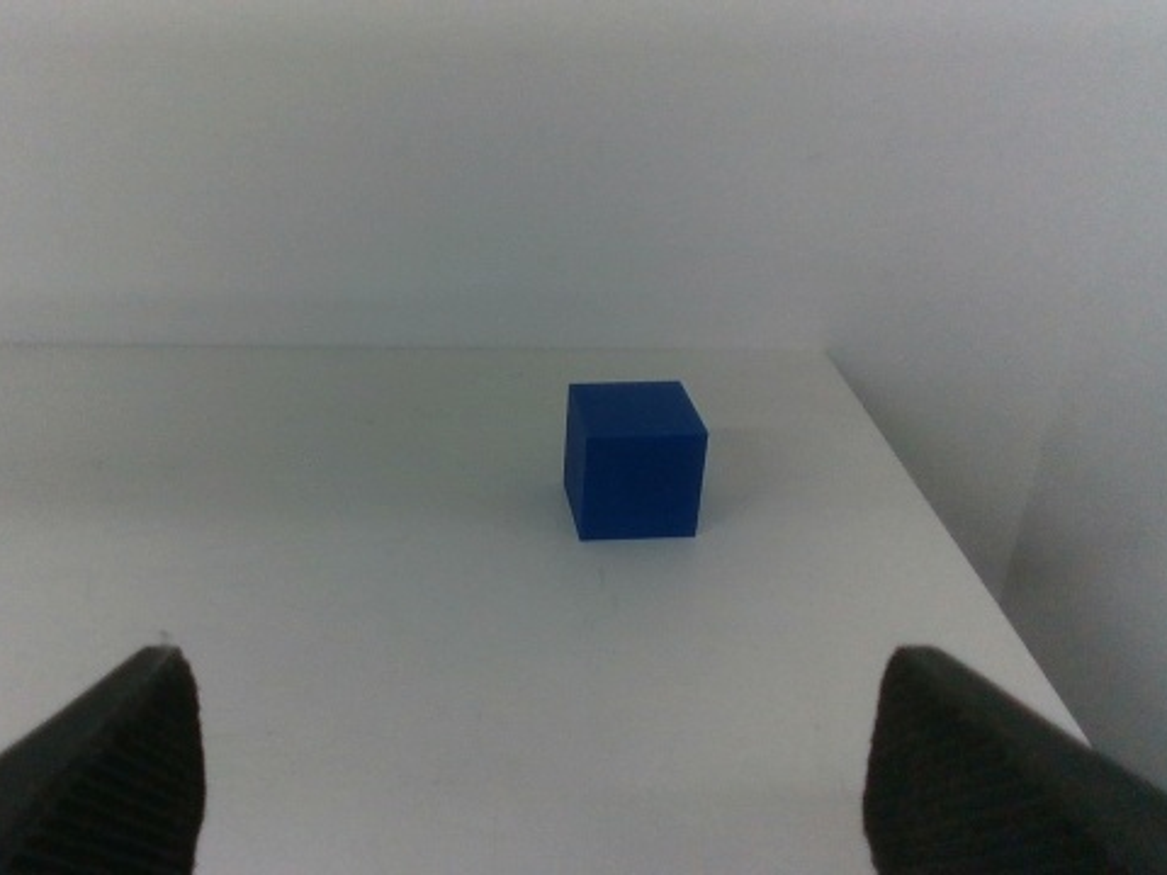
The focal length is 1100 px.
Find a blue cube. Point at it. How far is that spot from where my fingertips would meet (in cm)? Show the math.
Where the fingertips would meet: pixel (540, 727), depth ≈ 11.9 cm
Blue cube: pixel (633, 458), depth ≈ 45.1 cm
Forward = object depth - fingertip depth = 45.1 - 11.9 = 33.2 cm
Right of the fingertips ≈ 5.6 cm
Down from the fingertips ≈ -2.2 cm
Straight-line distance = √(forward² + right² + down²) = √(33.2² + 5.6² + (-2.2)²) = 33.7 cm
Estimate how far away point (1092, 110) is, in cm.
59.5
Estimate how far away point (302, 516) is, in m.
0.482
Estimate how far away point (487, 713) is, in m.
0.376
